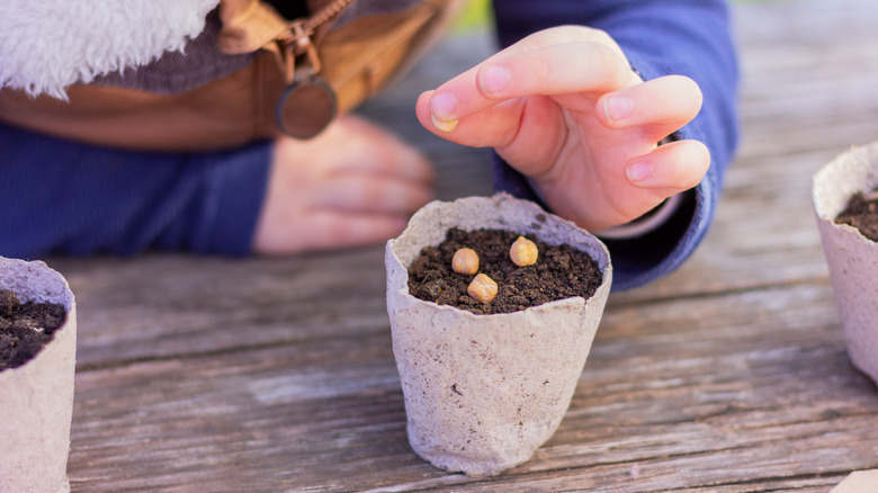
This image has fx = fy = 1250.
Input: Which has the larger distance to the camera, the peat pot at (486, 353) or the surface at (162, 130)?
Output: I'd go with the surface at (162, 130).
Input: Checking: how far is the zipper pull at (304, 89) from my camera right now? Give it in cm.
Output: I'd say 46.2 cm.
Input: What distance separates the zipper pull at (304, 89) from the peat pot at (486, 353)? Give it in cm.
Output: Somewhere around 16.3 cm.
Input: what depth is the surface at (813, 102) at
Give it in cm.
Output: Roughly 58.6 cm.
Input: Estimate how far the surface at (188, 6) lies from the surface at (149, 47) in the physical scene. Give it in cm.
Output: About 1.9 cm.
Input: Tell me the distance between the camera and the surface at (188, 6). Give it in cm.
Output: Roughly 40.7 cm from the viewpoint.
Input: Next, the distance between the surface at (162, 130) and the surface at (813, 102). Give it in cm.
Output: That's roughly 30.0 cm.
